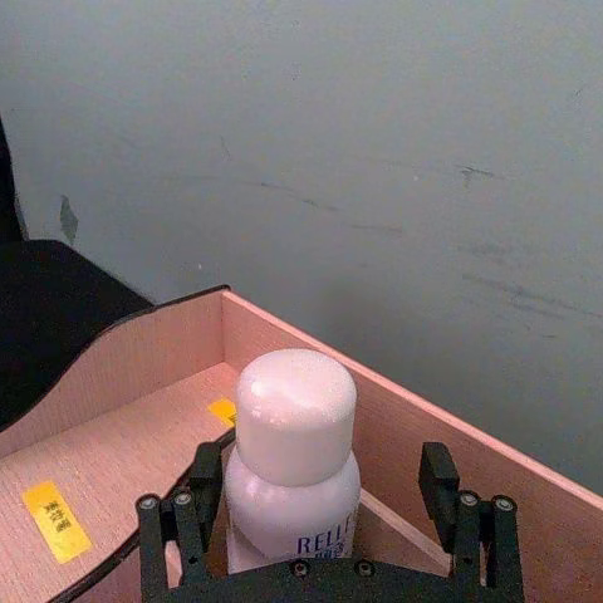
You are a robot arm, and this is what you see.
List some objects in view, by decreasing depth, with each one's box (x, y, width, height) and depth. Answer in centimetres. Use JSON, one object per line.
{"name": "yellow label sticker", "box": [207, 397, 29, 30], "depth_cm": 30.5}
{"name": "yellow label sticker", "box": [23, 481, 69, 83], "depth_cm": 22.8}
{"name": "white plastic bottle", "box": [225, 349, 136, 224], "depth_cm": 14.2}

